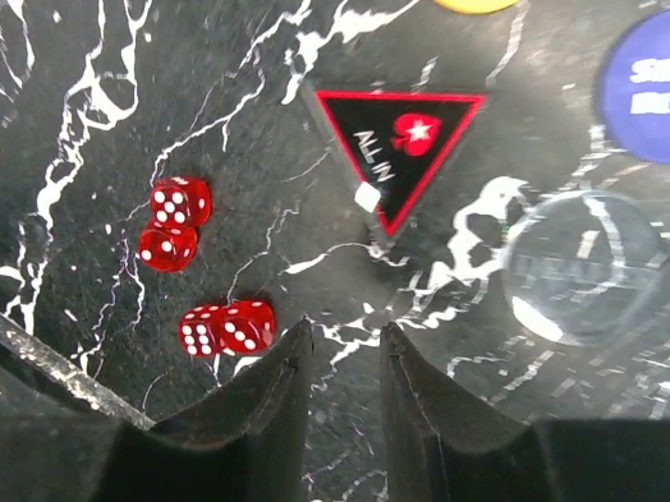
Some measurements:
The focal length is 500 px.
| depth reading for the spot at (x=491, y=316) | 0.20 m. |
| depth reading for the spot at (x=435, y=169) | 0.18 m. |
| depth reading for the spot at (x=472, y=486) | 0.05 m. |
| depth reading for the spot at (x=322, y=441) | 0.24 m. |
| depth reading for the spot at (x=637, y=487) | 0.03 m. |
